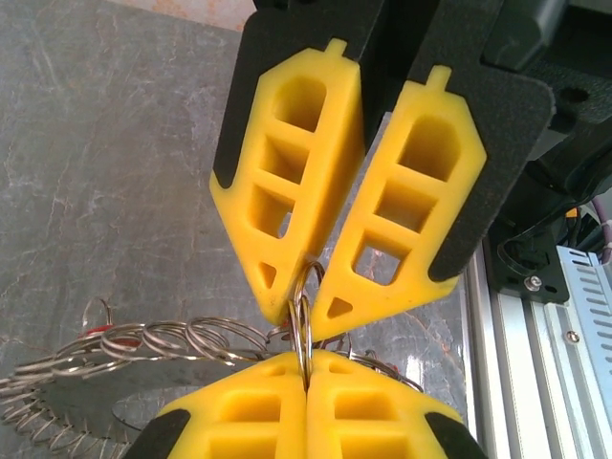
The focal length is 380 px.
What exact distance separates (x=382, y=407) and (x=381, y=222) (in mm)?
36

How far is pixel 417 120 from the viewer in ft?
0.232

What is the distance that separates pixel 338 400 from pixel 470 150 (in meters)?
0.052

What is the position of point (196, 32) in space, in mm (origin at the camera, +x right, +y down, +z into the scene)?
(-148, -279, 527)

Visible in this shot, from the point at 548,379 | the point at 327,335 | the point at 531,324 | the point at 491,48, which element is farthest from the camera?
the point at 531,324

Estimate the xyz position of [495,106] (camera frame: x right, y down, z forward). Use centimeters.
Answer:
(3.4, -2.2, 6.5)

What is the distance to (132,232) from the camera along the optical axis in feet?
1.038

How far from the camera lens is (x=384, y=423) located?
6.1 cm

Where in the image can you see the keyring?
[163, 342]

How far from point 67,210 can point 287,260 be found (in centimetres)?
30.9

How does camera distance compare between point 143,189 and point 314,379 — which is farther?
point 143,189

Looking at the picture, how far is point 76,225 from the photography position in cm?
31.3

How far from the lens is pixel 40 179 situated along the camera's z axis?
337 millimetres

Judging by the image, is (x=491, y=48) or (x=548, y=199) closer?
(x=491, y=48)

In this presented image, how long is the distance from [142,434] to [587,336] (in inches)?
14.73

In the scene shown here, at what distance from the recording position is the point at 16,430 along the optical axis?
217 millimetres

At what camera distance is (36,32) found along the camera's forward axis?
47.6cm

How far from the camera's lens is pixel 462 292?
0.326m

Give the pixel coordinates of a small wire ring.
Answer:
(304,316)
